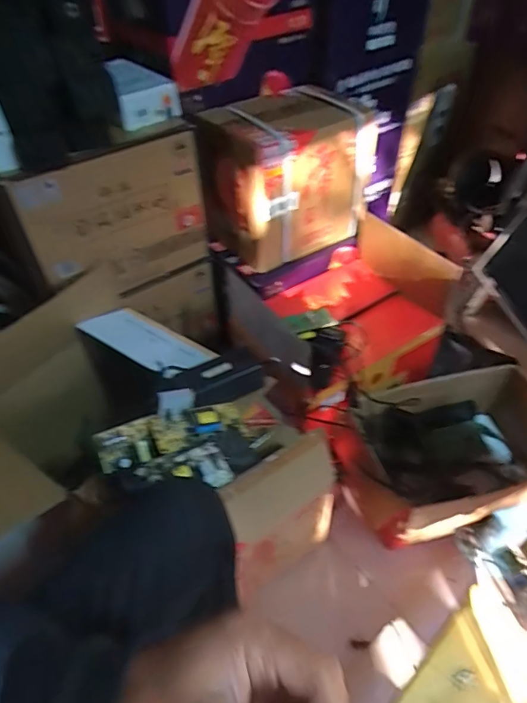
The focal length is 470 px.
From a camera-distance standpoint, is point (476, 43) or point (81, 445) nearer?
point (81, 445)

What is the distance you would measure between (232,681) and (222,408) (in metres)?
0.593

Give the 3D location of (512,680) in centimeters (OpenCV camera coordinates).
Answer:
(18.7, 24.7, 35.1)

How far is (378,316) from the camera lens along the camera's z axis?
1.025m

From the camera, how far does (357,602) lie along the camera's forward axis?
0.892 m

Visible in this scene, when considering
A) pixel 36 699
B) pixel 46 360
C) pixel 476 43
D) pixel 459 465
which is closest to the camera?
pixel 36 699

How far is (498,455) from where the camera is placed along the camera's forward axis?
3.367 feet

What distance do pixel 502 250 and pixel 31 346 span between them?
1072 mm

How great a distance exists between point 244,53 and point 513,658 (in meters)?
1.073

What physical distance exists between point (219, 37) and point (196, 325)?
638mm

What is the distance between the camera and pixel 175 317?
119.4 cm

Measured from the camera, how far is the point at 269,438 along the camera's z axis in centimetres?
79.6

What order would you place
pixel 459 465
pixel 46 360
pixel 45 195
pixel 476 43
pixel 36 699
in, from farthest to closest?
pixel 476 43, pixel 459 465, pixel 46 360, pixel 45 195, pixel 36 699

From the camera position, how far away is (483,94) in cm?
140.3

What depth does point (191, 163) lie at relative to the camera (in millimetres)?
945

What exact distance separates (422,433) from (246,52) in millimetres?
905

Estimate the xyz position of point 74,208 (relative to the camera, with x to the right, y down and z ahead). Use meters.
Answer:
(-0.347, -0.262, 0.856)

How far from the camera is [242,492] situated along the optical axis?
0.644 meters

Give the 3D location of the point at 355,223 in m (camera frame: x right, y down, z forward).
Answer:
(0.220, -0.307, 1.121)

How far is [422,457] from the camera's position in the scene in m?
1.031

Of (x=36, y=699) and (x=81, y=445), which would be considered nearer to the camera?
(x=36, y=699)

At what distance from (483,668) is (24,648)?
12.85 inches
